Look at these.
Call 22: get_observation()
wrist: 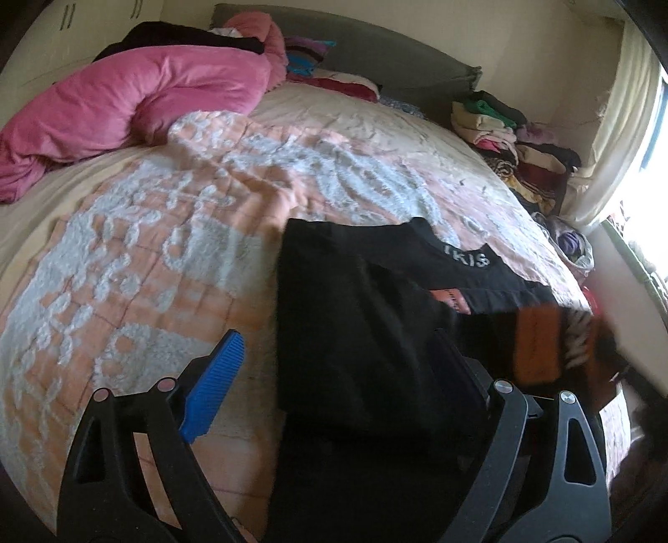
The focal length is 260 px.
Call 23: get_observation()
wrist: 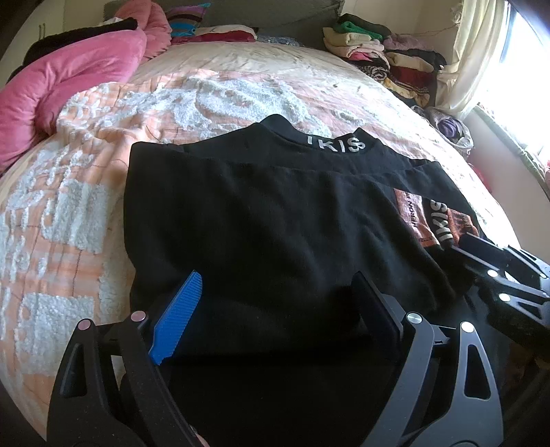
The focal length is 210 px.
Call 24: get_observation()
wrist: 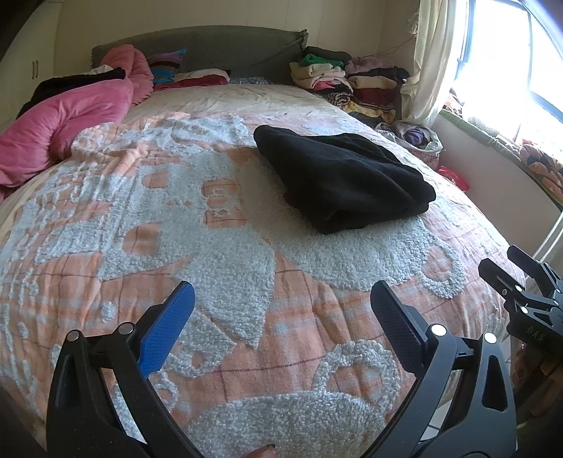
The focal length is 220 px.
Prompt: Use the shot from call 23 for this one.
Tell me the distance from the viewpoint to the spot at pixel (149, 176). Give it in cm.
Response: 13.4 centimeters

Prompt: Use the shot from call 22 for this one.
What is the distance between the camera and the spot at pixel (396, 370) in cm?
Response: 14.3 centimeters

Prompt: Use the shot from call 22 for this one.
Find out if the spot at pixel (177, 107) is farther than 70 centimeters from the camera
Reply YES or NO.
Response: NO

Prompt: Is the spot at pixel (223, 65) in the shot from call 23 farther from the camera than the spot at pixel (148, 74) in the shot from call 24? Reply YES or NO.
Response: NO

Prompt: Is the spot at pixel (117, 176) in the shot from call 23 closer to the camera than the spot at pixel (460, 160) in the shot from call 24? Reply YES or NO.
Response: YES

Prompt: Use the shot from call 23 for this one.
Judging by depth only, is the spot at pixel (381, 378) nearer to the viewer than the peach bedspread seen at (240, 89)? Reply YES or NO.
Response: YES

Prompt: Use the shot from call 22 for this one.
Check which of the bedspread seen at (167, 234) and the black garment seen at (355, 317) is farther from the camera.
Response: the bedspread

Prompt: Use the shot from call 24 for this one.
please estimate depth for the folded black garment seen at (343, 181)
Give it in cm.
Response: 21.9 centimeters

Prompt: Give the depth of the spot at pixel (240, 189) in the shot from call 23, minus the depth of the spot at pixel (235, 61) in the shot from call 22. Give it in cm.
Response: -27.1 centimeters

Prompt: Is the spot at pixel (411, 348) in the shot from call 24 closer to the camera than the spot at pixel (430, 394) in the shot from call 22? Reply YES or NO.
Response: YES

